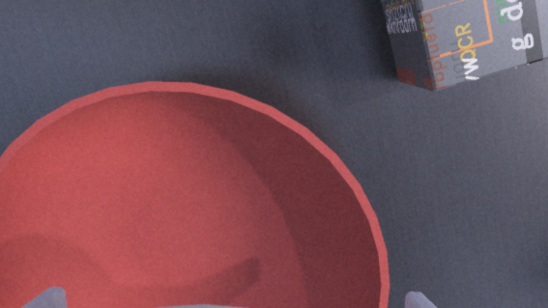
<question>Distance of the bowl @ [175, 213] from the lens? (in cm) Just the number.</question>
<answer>19.0</answer>
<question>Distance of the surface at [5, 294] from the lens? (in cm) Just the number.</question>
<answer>16.5</answer>
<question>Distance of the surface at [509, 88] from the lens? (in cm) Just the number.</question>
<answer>17.9</answer>
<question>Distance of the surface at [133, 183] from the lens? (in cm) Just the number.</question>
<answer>18.5</answer>
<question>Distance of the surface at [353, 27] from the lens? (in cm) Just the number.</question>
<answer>17.3</answer>
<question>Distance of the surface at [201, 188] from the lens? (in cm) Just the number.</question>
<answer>18.7</answer>
